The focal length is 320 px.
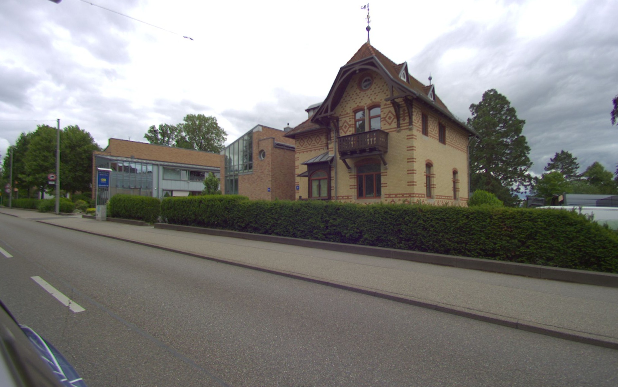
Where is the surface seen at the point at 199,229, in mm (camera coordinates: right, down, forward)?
(-4727, 1620, 14465)

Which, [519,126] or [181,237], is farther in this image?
[519,126]

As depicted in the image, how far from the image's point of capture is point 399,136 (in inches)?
710

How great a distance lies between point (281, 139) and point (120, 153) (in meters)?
26.9

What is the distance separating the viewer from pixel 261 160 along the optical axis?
28.0m

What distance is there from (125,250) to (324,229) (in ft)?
20.7

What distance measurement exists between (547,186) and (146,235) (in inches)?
2510

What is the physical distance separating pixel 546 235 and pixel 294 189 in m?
23.2

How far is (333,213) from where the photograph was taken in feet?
33.7

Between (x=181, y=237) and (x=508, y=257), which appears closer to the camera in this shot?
(x=508, y=257)

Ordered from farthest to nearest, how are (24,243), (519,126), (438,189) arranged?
(519,126) > (438,189) > (24,243)

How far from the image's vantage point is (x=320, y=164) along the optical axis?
2153 cm

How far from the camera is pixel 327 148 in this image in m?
23.3

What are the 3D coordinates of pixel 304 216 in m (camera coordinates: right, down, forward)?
(-0.01, 0.82, 11.02)

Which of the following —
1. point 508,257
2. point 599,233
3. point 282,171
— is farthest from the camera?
point 282,171

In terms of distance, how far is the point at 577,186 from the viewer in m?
56.4

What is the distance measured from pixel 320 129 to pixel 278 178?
242 inches

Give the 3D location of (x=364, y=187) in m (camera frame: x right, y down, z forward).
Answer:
(3.67, -0.30, 19.67)

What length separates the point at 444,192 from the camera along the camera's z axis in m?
20.9

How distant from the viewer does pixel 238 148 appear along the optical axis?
98.7 ft

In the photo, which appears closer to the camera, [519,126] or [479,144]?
[519,126]

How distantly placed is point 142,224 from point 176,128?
2438 inches

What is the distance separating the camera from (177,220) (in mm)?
16610
